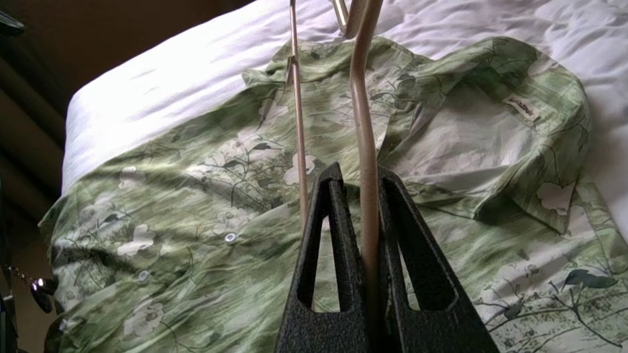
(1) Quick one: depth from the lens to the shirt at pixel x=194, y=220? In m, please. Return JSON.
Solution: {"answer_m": 0.519}
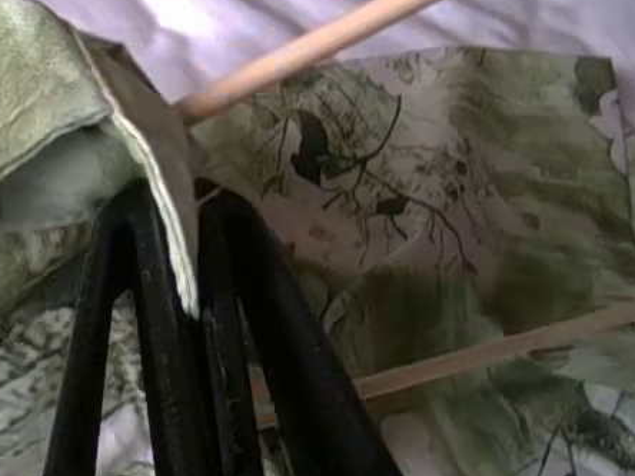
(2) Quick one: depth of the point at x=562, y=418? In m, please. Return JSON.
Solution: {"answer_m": 0.406}
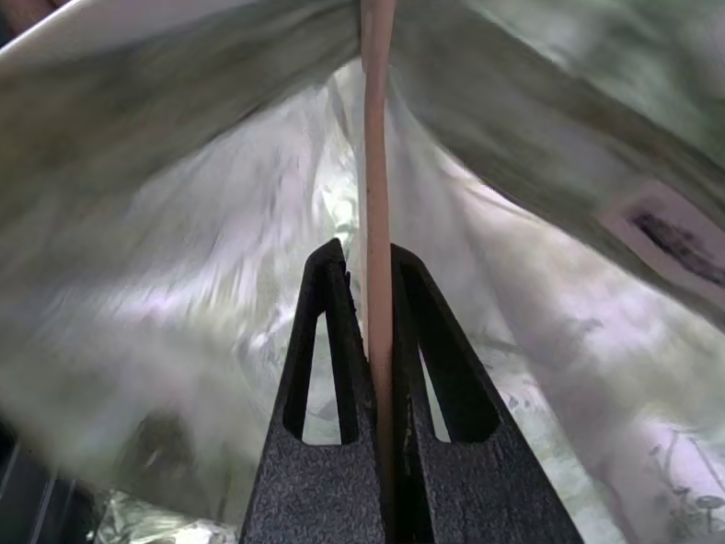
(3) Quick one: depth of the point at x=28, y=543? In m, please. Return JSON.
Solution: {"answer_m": 0.430}
